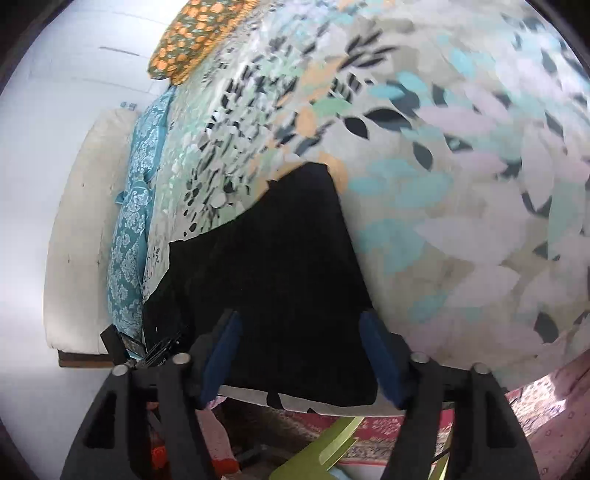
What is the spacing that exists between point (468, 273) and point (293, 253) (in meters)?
0.13

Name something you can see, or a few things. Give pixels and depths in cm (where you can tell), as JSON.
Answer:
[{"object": "orange-patterned pillow", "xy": [192, 37]}, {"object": "pants", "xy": [280, 266], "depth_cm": 19.8}, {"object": "red rug", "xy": [368, 432], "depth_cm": 52.7}, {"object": "bedsheet", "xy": [460, 221], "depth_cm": 10.7}]

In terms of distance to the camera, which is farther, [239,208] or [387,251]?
[239,208]

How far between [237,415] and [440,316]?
49.68 inches

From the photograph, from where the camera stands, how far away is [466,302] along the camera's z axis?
0.10m

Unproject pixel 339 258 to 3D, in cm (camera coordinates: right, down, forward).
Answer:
(3.0, 0.3, 16.0)

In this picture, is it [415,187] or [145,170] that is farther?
[145,170]

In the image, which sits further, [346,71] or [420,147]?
[346,71]

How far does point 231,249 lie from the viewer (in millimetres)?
251

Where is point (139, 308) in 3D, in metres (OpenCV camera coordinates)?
(-0.628, 0.218, 0.720)

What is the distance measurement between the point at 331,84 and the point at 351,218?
6.40 inches

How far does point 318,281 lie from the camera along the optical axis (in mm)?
171

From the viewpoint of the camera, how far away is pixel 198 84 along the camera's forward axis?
67.0 centimetres

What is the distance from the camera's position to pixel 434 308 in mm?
113

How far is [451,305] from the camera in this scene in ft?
0.35

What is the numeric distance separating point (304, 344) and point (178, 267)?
0.30 metres

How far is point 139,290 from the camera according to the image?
73.4 centimetres

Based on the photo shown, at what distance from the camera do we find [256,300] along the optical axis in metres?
0.22
